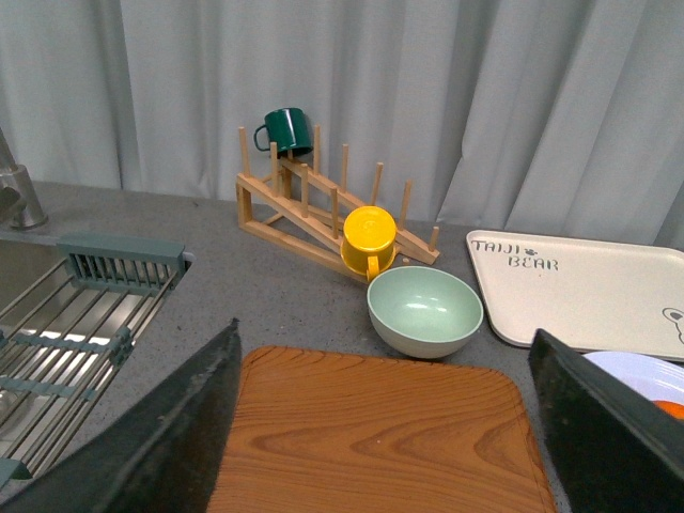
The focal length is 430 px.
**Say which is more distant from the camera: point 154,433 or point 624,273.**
Point 624,273.

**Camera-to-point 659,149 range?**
67.9 cm.

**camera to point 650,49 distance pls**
61.0 cm.

